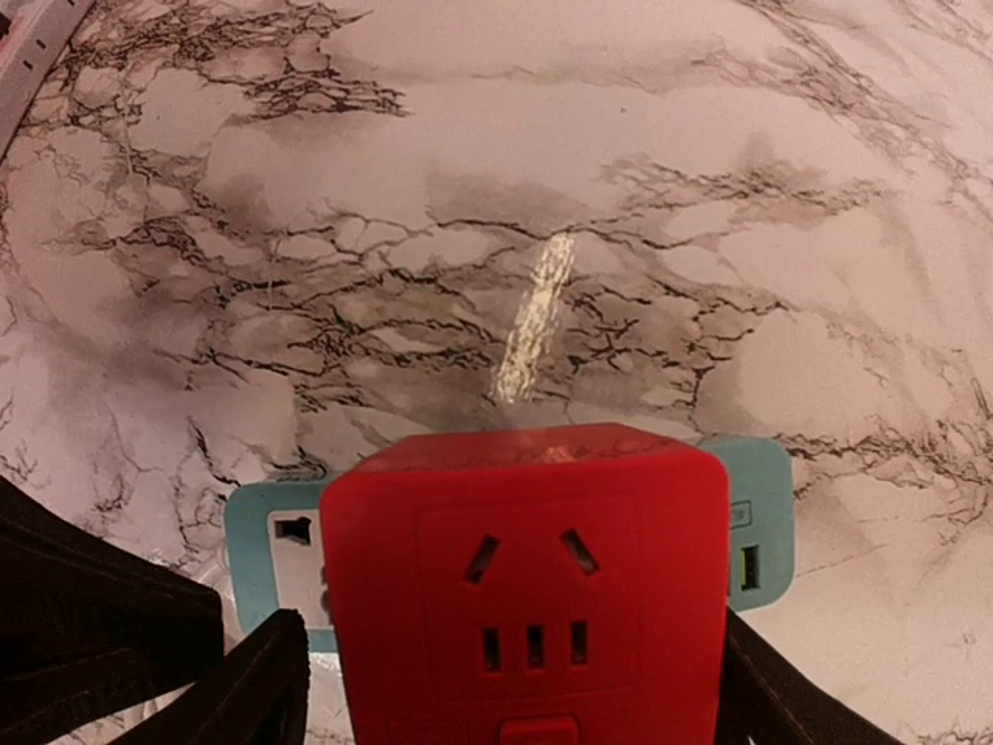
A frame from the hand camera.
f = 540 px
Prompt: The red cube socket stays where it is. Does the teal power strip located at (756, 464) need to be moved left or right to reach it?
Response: left

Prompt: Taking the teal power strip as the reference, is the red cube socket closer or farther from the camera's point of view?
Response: closer

